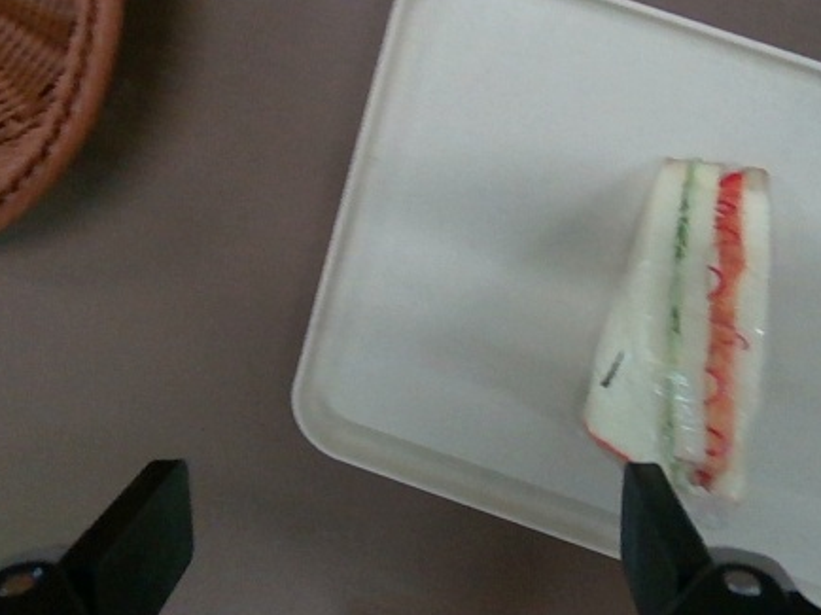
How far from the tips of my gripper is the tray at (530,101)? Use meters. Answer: 0.213 m
